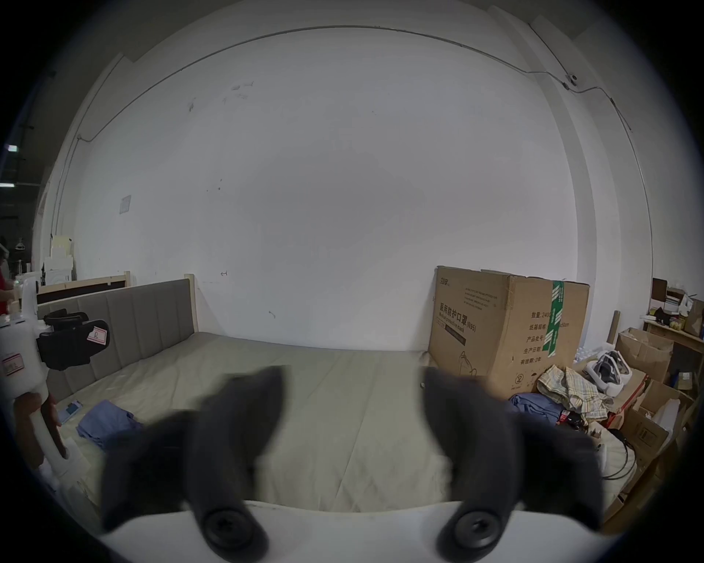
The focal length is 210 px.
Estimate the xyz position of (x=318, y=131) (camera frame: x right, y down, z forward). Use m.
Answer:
(-0.198, -0.914, 1.038)

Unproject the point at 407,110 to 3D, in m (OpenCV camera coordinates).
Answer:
(0.352, -1.089, 1.002)

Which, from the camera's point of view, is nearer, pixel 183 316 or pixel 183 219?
pixel 183 316

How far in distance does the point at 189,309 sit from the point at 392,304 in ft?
4.216

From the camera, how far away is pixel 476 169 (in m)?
1.025

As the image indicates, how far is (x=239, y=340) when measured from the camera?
1120 millimetres

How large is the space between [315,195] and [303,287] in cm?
52.2

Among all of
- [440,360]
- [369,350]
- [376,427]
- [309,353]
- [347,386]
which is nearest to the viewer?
[376,427]

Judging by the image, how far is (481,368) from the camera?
0.592 m

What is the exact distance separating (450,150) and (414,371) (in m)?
1.271

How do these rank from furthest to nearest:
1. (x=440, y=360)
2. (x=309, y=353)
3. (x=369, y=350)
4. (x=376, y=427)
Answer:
(x=369, y=350) → (x=309, y=353) → (x=440, y=360) → (x=376, y=427)

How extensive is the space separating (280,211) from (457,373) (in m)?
1.205

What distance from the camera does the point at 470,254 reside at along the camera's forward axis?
109.3 centimetres

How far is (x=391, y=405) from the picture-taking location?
647mm

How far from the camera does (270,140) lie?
104.8 centimetres

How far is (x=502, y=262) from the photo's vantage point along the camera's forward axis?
1089 mm

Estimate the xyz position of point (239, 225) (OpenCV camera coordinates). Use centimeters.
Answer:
(-67.5, -33.9, 111.0)

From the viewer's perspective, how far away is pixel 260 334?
117.0cm

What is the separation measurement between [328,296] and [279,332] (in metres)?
0.373

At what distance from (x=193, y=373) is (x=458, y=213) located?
1575 mm

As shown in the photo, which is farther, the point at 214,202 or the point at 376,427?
the point at 214,202

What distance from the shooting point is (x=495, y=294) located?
1.865 feet

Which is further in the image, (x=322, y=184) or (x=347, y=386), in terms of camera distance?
(x=322, y=184)
